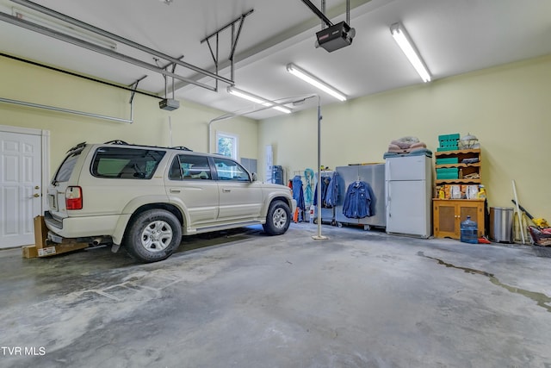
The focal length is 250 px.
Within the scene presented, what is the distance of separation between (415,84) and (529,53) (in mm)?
2035

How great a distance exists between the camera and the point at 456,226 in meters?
5.39

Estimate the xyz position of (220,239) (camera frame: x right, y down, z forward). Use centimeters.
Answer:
(-116, 117, 528)

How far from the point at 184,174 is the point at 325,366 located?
3.37m

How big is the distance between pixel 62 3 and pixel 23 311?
407cm

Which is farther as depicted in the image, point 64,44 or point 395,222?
point 395,222

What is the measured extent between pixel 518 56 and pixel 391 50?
105 inches

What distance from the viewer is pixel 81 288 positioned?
274cm

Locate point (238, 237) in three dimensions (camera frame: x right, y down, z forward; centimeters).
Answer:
(-80, 117, 547)

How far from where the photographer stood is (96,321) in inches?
80.4

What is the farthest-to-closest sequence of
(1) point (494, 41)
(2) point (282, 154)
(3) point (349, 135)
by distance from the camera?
(2) point (282, 154), (3) point (349, 135), (1) point (494, 41)

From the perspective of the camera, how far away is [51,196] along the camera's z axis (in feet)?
11.8

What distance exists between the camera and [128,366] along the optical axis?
1.52m

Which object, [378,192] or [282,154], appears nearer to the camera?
[378,192]

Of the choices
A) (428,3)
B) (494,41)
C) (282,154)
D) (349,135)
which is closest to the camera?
(428,3)

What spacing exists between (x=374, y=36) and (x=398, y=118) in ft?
9.62

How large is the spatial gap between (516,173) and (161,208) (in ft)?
22.8

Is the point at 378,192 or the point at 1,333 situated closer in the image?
the point at 1,333

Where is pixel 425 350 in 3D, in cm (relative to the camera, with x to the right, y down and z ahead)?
(100, 111, 167)

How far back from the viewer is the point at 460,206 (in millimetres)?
5359

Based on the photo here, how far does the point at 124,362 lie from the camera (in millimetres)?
1553

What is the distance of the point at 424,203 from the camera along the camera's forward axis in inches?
214

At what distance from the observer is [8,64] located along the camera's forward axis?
15.6 feet
